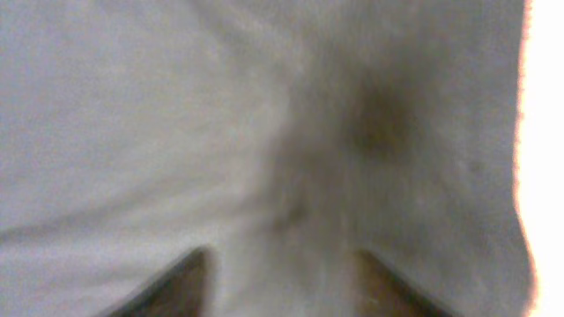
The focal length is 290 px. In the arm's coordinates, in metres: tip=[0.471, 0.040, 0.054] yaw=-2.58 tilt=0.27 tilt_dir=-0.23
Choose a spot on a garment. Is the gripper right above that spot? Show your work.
Garment: pixel (181, 120)
Where the gripper would land: (302, 194)
Gap right in the picture: about -0.069 m
Gap up in the picture: about 0.039 m
Picture right, in the arm's axes = (cos(yaw), sin(yaw)) = (cos(-2.58), sin(-2.58)) = (-0.846, -0.533)
Picture up, in the arm's axes = (-sin(yaw), cos(yaw)) = (0.533, -0.846)
Move = gap right * picture right + gap up * picture up = -0.069 * (-0.846, -0.533) + 0.039 * (0.533, -0.846) = (0.079, 0.004) m
New position = tip + move = (0.471, 0.040) + (0.079, 0.004) = (0.550, 0.044) m
Length of the move = sqrt(0.079^2 + 0.004^2) = 0.079 m
Lined up (within 0.02 m)? 0.079 >= 0.02, so no
